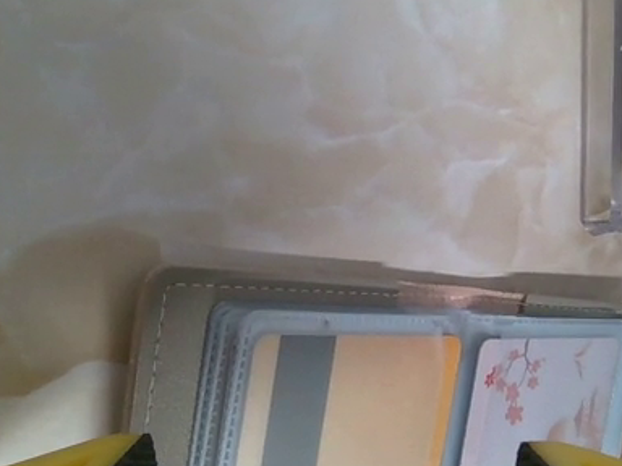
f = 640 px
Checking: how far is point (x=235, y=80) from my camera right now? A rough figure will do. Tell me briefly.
I'd say 118 mm.
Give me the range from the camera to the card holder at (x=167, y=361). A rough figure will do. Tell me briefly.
Looks like 118 mm.
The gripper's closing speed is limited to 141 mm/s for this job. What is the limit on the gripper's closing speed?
141 mm/s
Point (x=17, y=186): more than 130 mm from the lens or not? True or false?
False
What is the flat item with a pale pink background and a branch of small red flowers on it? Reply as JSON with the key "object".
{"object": "card"}
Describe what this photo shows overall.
An open holder with a stitched edge and clear plastic sleeves lies on a glossy, cream, marble-patterned surface. Cards are visible in its sleeves, and yellow and black gripper tips show at the bottom corners. Part of another object with a clear edge is cut off at the upper right.
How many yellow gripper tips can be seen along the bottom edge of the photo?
Two
